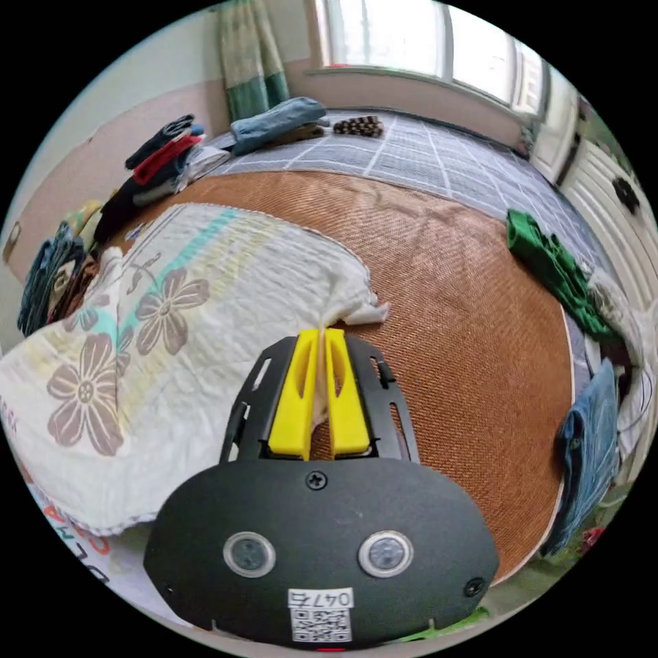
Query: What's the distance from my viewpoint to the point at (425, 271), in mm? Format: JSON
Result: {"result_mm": 236}
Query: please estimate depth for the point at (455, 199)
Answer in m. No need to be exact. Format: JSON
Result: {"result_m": 0.31}
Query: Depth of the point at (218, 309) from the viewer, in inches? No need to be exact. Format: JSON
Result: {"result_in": 8}
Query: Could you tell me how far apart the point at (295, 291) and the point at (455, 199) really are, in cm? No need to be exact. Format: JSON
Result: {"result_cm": 42}
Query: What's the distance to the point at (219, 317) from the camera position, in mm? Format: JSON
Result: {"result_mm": 201}
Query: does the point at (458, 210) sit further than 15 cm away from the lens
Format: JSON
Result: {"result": true}
